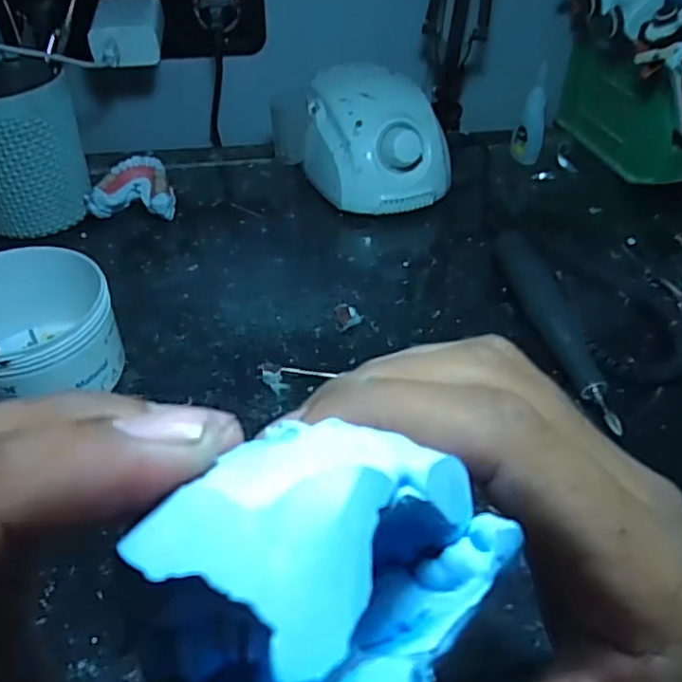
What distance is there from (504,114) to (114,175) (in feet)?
1.237

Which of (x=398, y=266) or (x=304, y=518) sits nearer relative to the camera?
(x=304, y=518)

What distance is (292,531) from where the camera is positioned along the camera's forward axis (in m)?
0.064

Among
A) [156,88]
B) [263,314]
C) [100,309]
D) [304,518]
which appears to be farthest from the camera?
[156,88]

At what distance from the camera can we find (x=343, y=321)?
40.5 cm

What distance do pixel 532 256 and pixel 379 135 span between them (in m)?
0.152

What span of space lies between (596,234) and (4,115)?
0.443m

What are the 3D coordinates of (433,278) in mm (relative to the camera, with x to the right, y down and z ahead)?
(67, -45, 445)

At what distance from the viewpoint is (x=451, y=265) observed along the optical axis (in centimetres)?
45.7

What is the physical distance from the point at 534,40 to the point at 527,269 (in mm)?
292

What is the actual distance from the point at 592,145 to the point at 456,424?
1.882ft

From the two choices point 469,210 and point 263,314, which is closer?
point 263,314

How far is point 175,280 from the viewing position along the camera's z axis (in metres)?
0.439

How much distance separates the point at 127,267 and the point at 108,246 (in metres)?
0.037

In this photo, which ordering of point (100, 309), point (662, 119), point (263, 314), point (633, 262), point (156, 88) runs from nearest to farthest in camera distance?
point (100, 309) → point (263, 314) → point (633, 262) → point (662, 119) → point (156, 88)

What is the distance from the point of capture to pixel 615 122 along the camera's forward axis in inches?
22.17

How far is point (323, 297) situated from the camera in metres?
0.428

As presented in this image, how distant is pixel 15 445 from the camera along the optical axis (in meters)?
0.070

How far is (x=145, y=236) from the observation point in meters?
0.482

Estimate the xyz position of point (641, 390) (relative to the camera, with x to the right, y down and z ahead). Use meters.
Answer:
(0.180, 0.030, 0.368)

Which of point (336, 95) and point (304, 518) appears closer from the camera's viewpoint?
point (304, 518)

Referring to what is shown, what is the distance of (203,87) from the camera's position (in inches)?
23.29

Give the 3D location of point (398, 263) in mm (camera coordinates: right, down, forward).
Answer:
(44, -58, 461)
